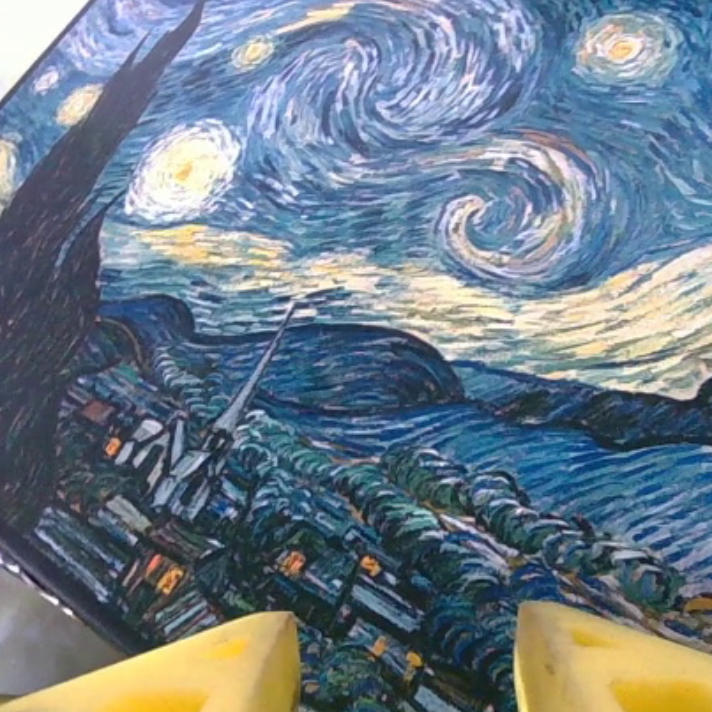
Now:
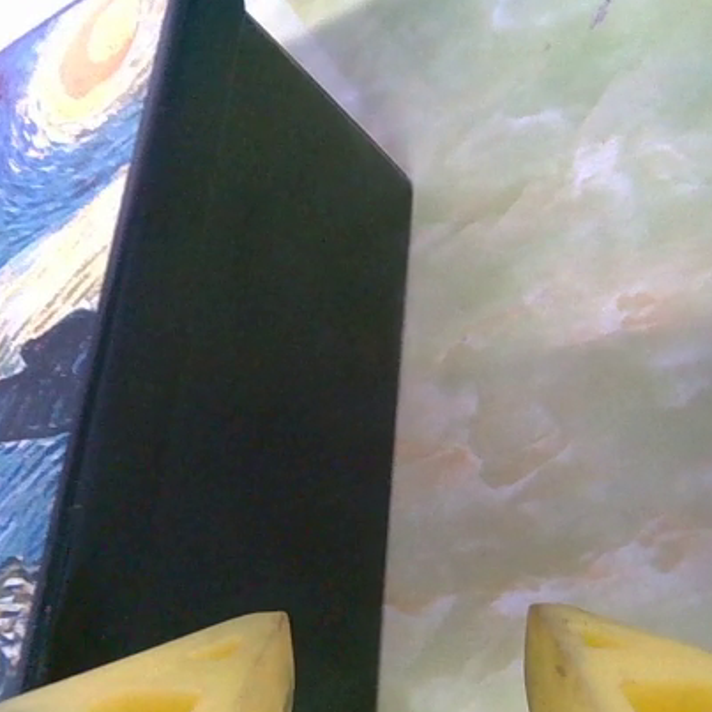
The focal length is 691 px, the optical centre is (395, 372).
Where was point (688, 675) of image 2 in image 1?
on the gripper
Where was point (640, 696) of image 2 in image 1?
on the gripper
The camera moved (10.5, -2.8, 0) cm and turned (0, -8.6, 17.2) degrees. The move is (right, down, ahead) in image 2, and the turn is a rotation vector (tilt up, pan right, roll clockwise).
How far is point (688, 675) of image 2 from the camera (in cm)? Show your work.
Match in image 1: it moves with the camera, so can't triangulate
Depth ~ 7.0 cm
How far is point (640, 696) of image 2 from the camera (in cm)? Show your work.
Match in image 1: it moves with the camera, so can't triangulate
Depth ~ 7.0 cm
